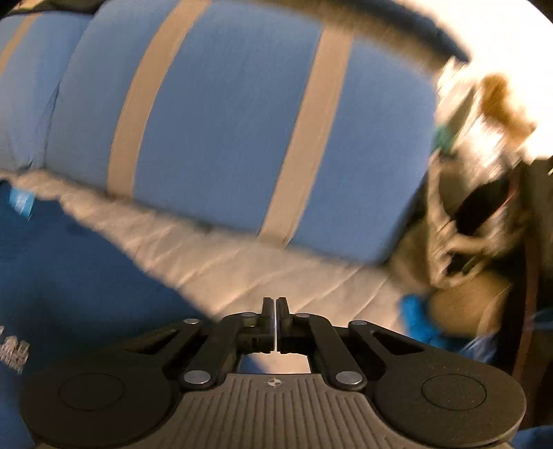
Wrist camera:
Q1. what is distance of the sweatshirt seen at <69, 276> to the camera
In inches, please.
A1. Approximately 7.2 in.

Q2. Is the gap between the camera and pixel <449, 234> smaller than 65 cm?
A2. Yes.

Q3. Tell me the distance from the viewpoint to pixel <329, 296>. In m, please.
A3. Approximately 0.287 m.

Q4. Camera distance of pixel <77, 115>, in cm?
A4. Approximately 24.4 cm.

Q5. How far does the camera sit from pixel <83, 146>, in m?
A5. Approximately 0.261 m.

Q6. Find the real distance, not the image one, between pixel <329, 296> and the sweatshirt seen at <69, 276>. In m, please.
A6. Approximately 0.276 m.

